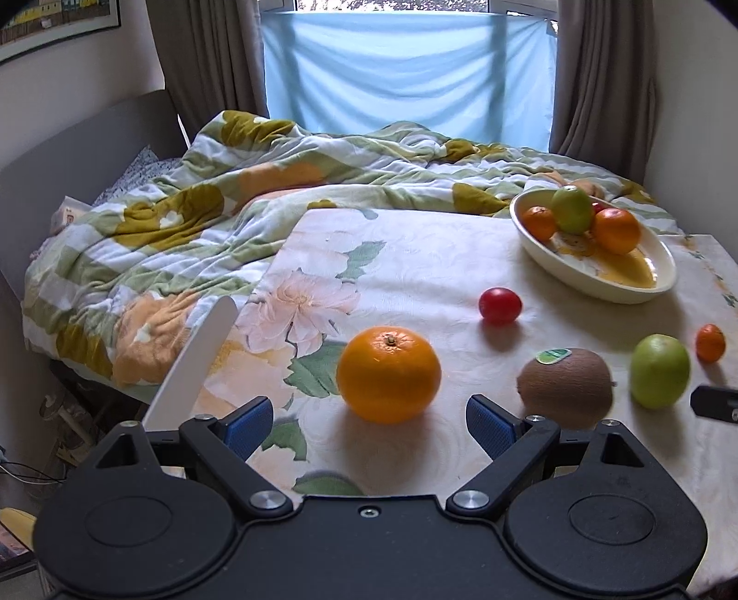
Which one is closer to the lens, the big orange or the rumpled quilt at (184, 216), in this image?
the big orange

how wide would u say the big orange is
56mm

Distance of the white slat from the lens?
197mm

